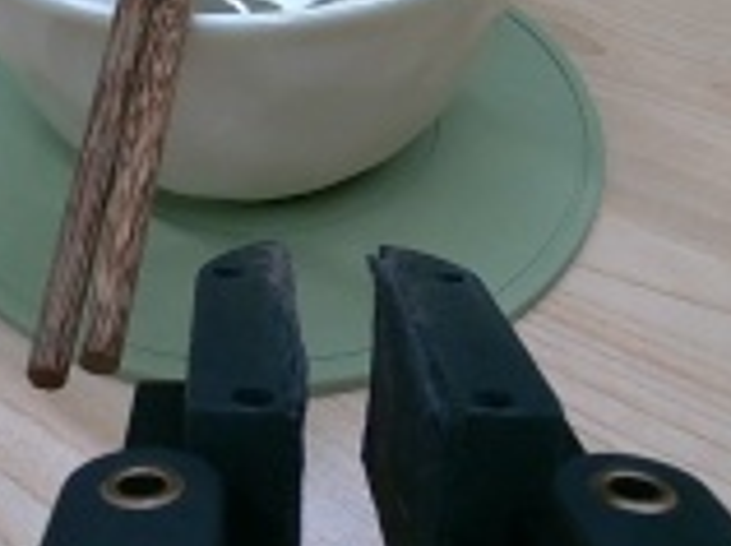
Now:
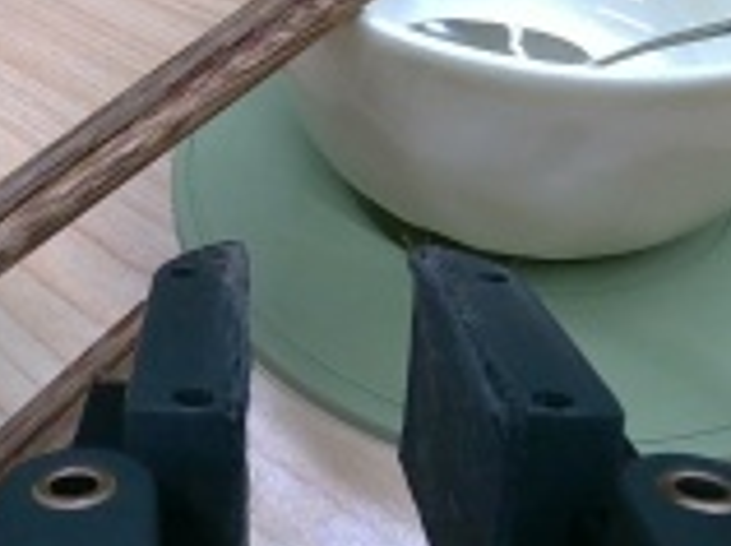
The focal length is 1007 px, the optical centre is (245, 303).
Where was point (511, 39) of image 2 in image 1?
[231, 5]
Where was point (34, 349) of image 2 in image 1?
out of view
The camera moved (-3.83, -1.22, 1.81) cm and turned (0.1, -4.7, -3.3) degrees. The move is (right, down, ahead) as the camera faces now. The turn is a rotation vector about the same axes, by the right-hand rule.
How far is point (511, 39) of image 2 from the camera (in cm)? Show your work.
Match in image 1: (231, 5)
Lens distortion: small
With the camera's turn undone = (231, 5) rotated by (-0.1, 4.7, 3.3) degrees = (331, 8)
Disparity in x = 331 - 511 = -180 px
Pixels from centre = 331 - 245 = 86 px
Depth = (focal length * move right - pixels from centre * move ahead) / disparity = (1007 * (-3.83) - 86 * 1.81) / (-180) = (-3856.81 - 155.66) / (-180) = -4012.47 / (-180) = 22.3 cm
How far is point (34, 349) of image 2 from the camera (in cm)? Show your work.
Match in image 1: out of view, so can't triangulate
Depth by eye ~ 19.9 cm
